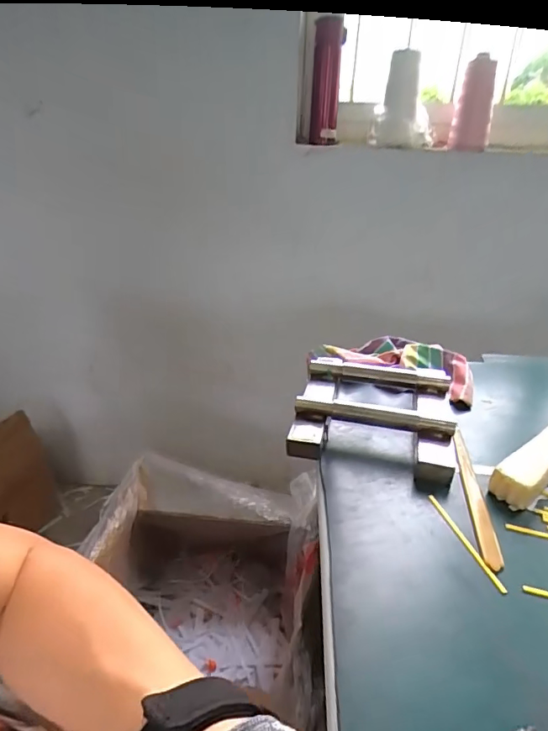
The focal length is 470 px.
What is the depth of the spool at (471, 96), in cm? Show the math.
Edge pixels: (485, 52), (465, 150)
Real size ~ 21.1 cm
Size in pixels = sqrt((485 - 465)**2 + (150 - 52)**2) = 100 px
Depth = focal length * real size / size in pixels = 470 * 21.1 / 100 = 99.2 cm
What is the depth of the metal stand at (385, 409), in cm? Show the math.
Edge pixels: (289, 429), (456, 429)
Real size ~ 20.0 cm
Size in pixels = 456 - 289 = 167 px
Depth = focal length * real size / size in pixels = 470 * 20.0 / 167 = 56.3 cm
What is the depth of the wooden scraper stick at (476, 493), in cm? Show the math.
Edge pixels: (453, 437), (497, 573)
Real size ~ 14.5 cm
Size in pixels = sqrt((497 - 453)**2 + (573 - 437)**2) = 143 px
Depth = focal length * real size / size in pixels = 470 * 14.5 / 143 = 47.7 cm
